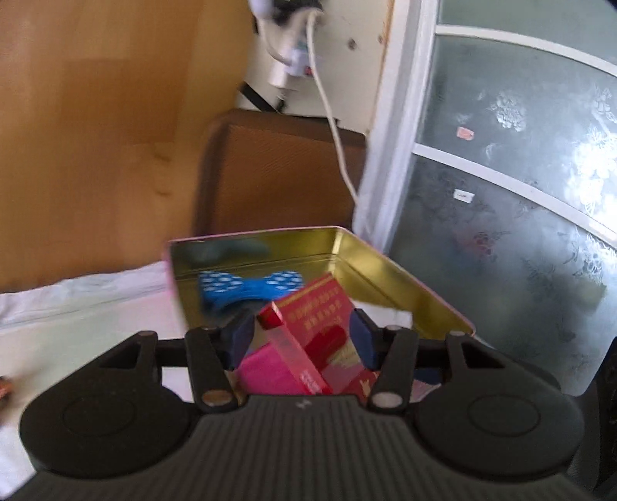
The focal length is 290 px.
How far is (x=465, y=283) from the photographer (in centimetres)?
49.6

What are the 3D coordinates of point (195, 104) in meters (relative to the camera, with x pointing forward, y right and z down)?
(0.356, -0.151, -0.206)

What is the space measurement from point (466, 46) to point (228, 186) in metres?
0.531

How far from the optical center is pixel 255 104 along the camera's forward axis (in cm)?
42.0

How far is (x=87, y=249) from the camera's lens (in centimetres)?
35.6

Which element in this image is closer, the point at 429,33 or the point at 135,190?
the point at 135,190

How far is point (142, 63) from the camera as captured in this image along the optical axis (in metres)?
0.276

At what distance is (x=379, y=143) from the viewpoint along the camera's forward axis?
59.0 centimetres

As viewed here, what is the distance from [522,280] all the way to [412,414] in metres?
0.500

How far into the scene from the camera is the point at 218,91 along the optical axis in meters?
0.364

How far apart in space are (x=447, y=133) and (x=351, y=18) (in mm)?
303

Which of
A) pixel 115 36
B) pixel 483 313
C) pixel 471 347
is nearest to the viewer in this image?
pixel 471 347

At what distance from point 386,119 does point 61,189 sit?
61.5 cm

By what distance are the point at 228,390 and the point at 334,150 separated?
20.74 inches

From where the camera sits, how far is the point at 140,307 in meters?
0.332

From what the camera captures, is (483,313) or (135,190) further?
(483,313)

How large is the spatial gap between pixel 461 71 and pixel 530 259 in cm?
37.3

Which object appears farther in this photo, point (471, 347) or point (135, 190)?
point (135, 190)

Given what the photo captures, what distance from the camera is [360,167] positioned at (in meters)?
0.615

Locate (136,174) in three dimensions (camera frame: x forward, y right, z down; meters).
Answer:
(0.360, -0.239, -0.107)

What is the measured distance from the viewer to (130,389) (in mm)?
57

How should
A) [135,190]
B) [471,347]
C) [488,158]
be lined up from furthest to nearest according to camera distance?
[488,158]
[135,190]
[471,347]

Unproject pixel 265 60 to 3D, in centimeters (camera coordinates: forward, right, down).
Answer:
(38.8, -5.7, -30.1)
